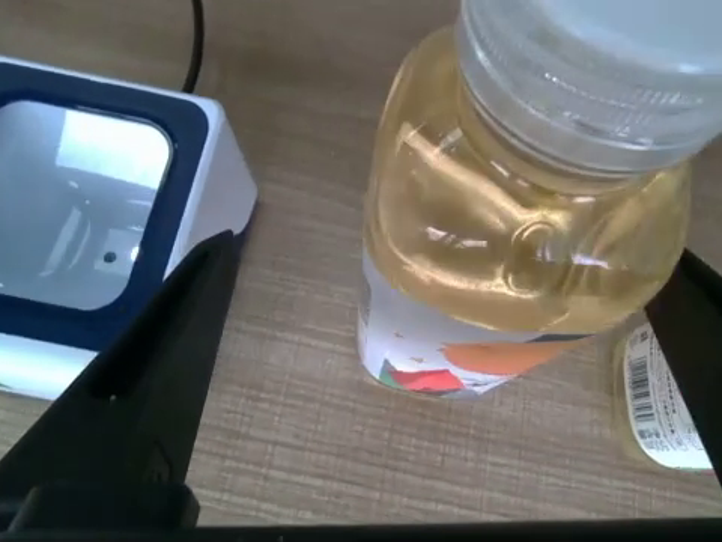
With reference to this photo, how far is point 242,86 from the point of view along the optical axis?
0.253 meters

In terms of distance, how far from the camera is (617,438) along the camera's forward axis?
210mm

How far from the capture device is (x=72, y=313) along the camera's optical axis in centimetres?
15.8

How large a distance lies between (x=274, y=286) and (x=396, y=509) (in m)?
0.106

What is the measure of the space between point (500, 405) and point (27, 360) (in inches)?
6.94

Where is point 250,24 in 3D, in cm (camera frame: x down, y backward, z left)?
(-13.2, -26.5, 5.9)

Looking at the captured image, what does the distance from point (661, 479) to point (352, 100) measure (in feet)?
0.761

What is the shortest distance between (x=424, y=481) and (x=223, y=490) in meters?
0.079

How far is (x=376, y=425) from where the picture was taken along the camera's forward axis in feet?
0.671

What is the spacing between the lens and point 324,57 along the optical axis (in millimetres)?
262

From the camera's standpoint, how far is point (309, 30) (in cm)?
26.6

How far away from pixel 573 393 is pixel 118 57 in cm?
27.4

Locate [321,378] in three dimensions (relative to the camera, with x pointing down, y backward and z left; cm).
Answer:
(4.6, -21.0, 1.7)

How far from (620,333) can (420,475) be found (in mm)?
115

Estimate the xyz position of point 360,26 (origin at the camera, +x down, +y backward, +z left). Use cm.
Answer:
(-13.5, -27.0, 0.0)

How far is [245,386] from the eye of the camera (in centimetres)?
20.6

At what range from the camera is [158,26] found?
25.9cm

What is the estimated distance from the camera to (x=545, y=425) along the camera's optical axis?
210mm
